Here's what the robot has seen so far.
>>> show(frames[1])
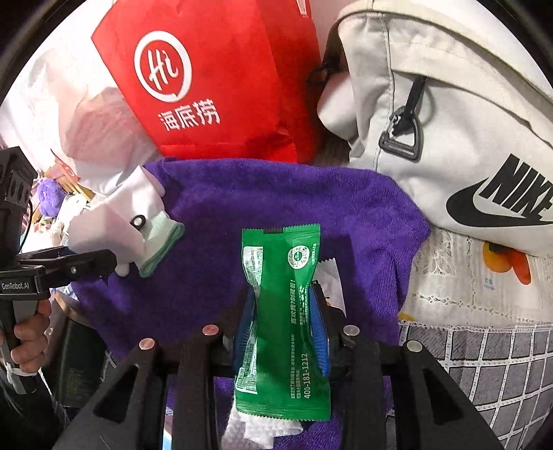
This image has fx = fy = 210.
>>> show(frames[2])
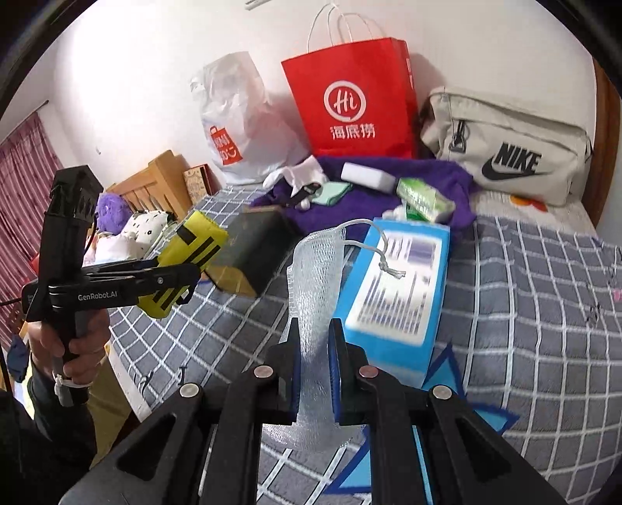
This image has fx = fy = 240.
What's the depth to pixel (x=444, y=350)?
About 19.6 cm
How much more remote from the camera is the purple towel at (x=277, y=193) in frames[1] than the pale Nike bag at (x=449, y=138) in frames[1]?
About 10.3 cm
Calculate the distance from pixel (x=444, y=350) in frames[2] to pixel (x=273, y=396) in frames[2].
About 19.3 cm
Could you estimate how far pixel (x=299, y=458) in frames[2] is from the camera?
About 16.0 cm
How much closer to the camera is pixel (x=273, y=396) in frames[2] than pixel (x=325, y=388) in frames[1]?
2.4 cm
